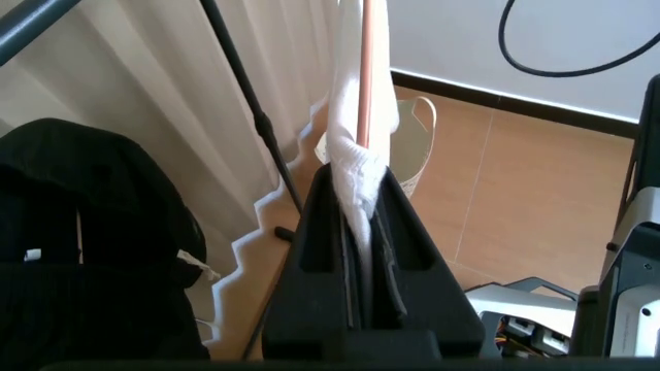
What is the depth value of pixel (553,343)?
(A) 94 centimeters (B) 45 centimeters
(A)
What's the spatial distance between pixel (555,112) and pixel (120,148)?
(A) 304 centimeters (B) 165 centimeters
(B)
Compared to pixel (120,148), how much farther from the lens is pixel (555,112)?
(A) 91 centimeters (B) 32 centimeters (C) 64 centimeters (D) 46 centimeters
(A)
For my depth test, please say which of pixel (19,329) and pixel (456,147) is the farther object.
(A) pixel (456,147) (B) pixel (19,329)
(A)
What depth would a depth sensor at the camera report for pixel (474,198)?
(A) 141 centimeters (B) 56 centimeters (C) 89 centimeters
(A)
